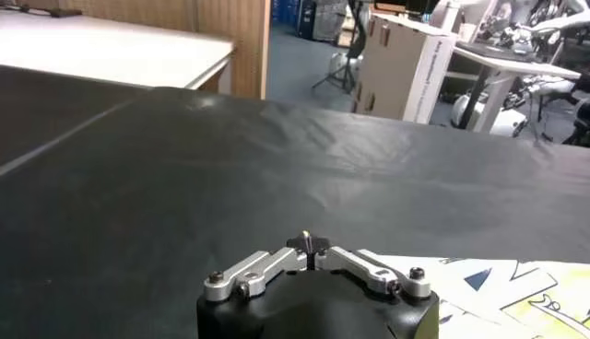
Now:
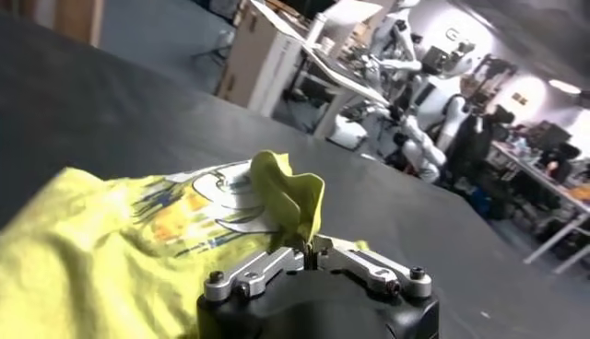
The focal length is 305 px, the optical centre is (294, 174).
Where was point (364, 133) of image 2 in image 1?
[523, 117]
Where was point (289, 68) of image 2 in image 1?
[443, 70]
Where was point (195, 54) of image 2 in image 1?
[315, 83]
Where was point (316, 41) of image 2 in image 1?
[452, 32]
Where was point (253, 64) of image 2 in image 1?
[398, 77]
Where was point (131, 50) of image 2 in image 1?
hidden
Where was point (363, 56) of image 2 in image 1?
[506, 29]
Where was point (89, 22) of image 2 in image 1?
[257, 83]
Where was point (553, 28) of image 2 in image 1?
out of view
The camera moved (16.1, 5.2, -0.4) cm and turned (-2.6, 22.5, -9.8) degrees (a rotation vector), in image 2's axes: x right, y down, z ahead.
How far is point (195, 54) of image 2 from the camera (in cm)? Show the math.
In image 1: (315, 83)
Lens distortion: small
Corrected for the turn = (315, 83) rotated by (2.6, -22.5, 9.8) degrees = (210, 58)
Parallax in x = 210 - 195 = 15 px
Pixels from centre = 210 - 294 = -84 px
Depth = (focal length * move right - pixels from centre * move ahead) / parallax = (305 * 16.1 - (-84) * (-0.4)) / 15 = (4910.5 - 33.6) / 15 = 4876.9 / 15 = 325.1 cm
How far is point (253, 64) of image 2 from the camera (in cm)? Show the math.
In image 1: (398, 77)
Lens distortion: small
Corrected for the turn = (398, 77) rotated by (2.6, -22.5, 9.8) degrees = (291, 76)
Parallax in x = 291 - 253 = 38 px
Pixels from centre = 291 - 294 = -3 px
Depth = (focal length * move right - pixels from centre * move ahead) / parallax = (305 * 16.1 - (-3) * (-0.4)) / 38 = (4910.5 - 1.2) / 38 = 4909.3 / 38 = 129.2 cm
